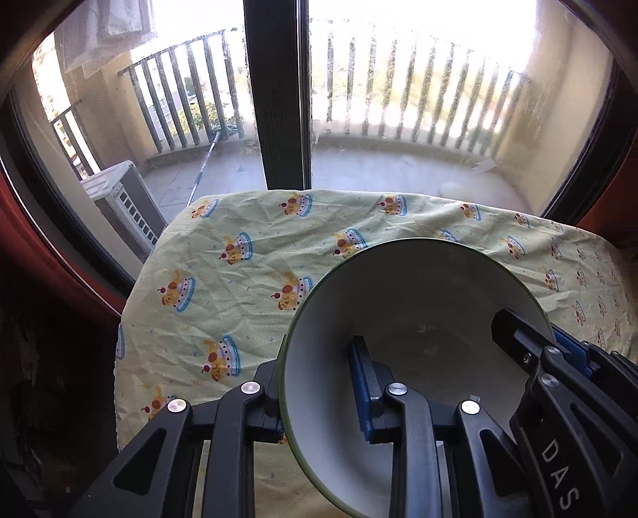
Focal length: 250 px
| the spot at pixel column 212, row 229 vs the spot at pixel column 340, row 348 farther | The spot at pixel column 212, row 229 |
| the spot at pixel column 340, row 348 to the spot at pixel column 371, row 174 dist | 162 centimetres |
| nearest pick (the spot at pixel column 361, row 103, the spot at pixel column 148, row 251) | The spot at pixel column 148, row 251 |
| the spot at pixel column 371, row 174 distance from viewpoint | 152 centimetres |
